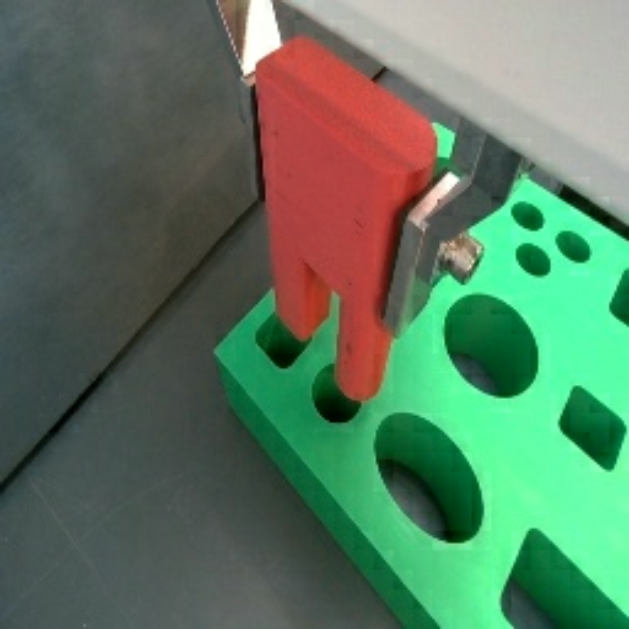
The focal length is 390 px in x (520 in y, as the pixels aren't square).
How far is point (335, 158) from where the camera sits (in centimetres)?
11.7

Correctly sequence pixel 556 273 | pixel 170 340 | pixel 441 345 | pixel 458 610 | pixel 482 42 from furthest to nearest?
pixel 170 340 → pixel 556 273 → pixel 441 345 → pixel 458 610 → pixel 482 42

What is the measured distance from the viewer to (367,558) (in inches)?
7.25

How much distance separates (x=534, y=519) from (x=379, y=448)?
0.08 m

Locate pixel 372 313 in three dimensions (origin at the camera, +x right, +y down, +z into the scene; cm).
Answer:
(2.5, -0.1, 14.6)

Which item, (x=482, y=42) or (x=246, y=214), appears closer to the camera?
(x=482, y=42)

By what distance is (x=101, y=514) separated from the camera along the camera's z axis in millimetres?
222

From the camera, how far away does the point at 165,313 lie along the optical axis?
28.7 centimetres

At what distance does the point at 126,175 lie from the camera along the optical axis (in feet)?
0.88

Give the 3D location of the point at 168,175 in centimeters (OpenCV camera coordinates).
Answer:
(-10.4, -7.9, 28.6)

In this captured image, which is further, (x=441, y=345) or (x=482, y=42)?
(x=441, y=345)

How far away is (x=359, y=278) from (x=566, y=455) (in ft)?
0.44

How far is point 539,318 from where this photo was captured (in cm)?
22.4

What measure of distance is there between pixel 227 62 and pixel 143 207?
4.67 inches

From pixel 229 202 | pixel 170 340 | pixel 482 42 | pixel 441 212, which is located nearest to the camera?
pixel 482 42

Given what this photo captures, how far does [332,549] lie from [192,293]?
0.17m

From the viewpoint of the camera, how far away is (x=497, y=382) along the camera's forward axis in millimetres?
255

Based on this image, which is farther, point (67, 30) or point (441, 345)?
point (67, 30)

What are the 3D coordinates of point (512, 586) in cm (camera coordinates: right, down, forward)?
(11.2, 11.0, 20.7)

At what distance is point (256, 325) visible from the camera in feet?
0.73

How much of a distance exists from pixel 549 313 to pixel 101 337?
283mm

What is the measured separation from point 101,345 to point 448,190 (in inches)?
9.33

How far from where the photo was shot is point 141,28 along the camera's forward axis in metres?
0.28
